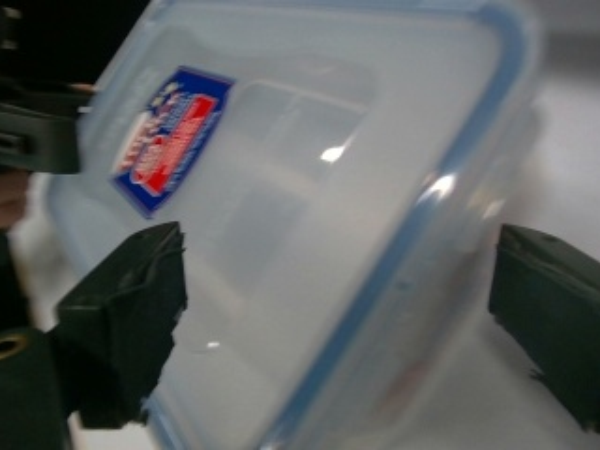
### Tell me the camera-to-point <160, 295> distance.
0.08 metres.

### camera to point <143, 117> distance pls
0.16 metres.

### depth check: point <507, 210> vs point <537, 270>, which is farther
Point <507, 210>.

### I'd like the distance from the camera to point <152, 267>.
0.07 metres.

